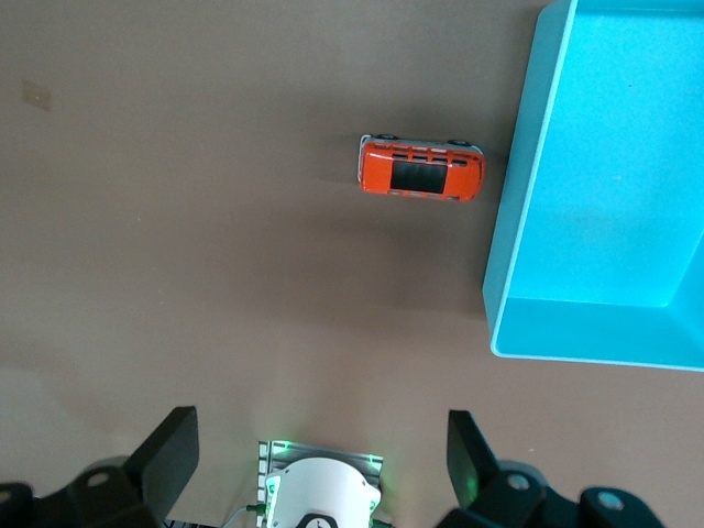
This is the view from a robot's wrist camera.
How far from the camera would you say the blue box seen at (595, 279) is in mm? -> That's 485 millimetres.
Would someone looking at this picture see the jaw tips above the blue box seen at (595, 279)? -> No.
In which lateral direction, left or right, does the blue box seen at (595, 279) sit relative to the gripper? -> Hmm, right.
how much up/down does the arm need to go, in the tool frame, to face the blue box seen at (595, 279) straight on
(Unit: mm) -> That's 6 millimetres up, gripper frame.
